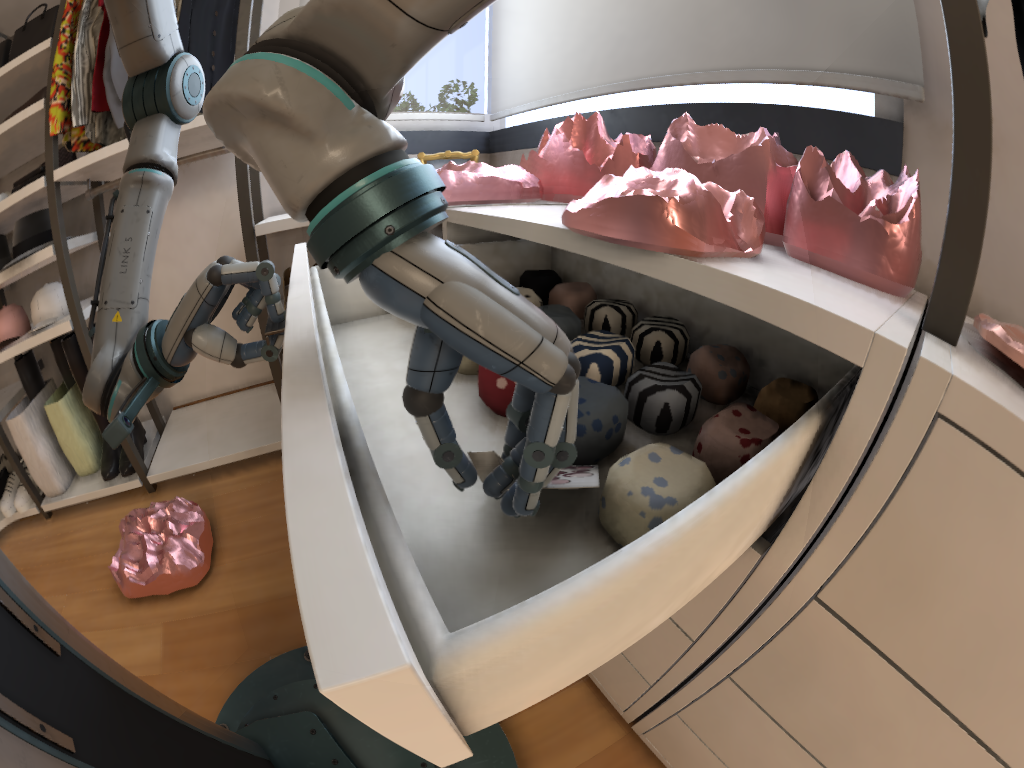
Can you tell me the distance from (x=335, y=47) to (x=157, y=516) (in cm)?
112.8

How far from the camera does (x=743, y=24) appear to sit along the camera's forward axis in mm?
405

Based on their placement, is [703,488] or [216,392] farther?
[216,392]

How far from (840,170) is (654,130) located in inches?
19.76

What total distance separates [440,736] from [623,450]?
26.9cm

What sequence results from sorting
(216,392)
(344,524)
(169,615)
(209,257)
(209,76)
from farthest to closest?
(216,392)
(209,257)
(209,76)
(169,615)
(344,524)

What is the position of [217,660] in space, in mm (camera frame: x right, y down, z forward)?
(-605, 568, 493)

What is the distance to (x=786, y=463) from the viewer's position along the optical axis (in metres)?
0.170

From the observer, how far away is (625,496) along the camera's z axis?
22.0 centimetres

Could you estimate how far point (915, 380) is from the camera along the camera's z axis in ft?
0.407

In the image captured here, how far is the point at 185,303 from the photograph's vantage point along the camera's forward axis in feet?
0.762

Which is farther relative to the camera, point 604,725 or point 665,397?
point 604,725

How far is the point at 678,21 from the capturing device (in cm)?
51.0

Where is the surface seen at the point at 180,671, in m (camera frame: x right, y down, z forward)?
(-0.691, 0.599, 0.437)

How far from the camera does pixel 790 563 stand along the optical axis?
0.691ft

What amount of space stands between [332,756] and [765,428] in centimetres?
64.1

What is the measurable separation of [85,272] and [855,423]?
6.218 ft

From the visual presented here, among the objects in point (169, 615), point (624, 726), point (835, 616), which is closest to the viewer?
point (835, 616)

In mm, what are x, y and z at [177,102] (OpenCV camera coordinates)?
(-361, -304, 228)

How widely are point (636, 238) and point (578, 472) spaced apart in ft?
0.568

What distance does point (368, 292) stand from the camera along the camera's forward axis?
0.147 metres

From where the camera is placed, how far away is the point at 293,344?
170mm
